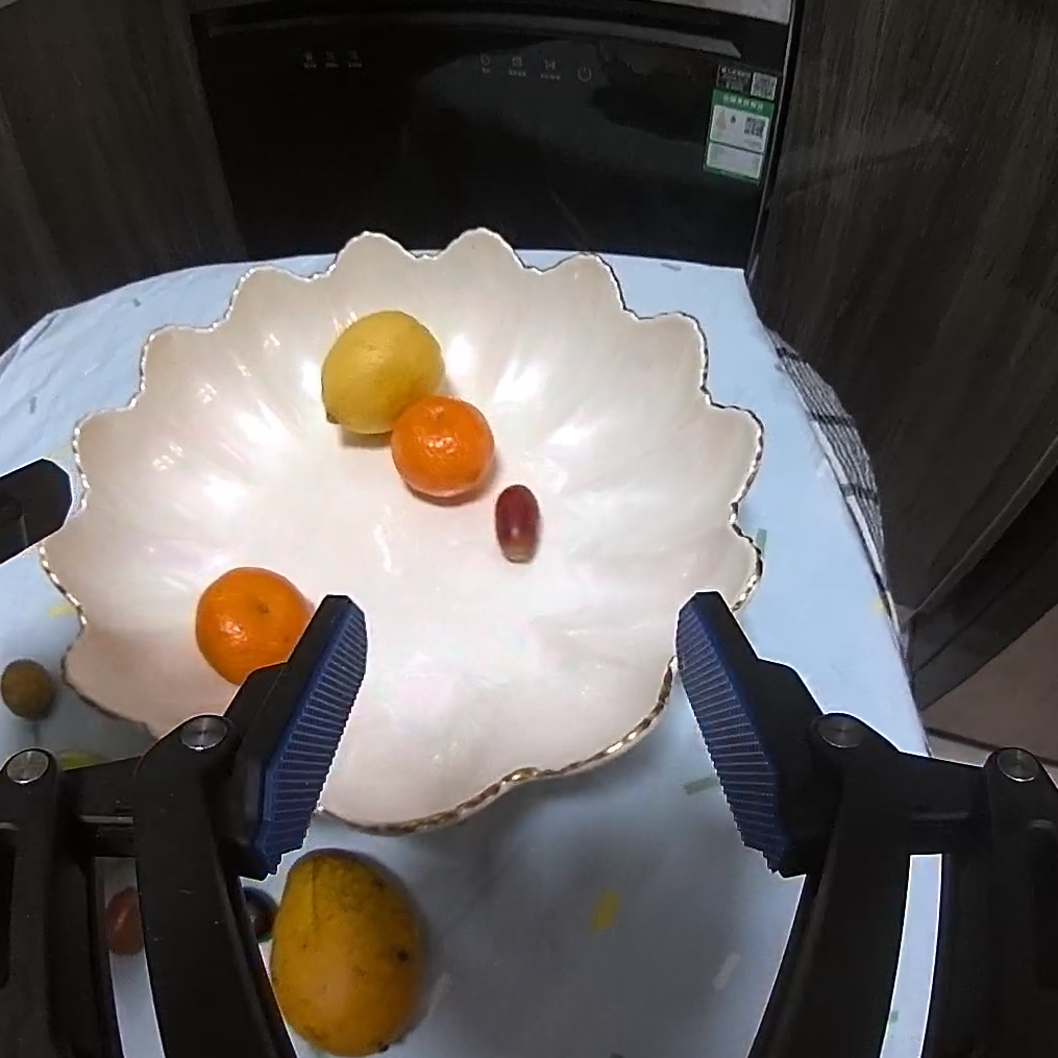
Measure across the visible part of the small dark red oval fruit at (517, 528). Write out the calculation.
Physical size ≈ 3.1 cm
Edges: (517, 485), (517, 562)
Size in pixels = 562 - 485 = 77 px
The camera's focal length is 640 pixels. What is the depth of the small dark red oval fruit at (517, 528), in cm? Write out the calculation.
Depth = focal length · physical size / size in pixels = 640 · 3.1 / 77 = 25.8 cm
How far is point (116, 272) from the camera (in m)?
0.601
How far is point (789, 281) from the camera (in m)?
0.459
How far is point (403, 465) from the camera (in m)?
0.271
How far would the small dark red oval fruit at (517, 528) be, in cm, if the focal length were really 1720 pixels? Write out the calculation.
Depth = focal length · physical size / size in pixels = 1720 · 3.1 / 77 = 69.2 cm
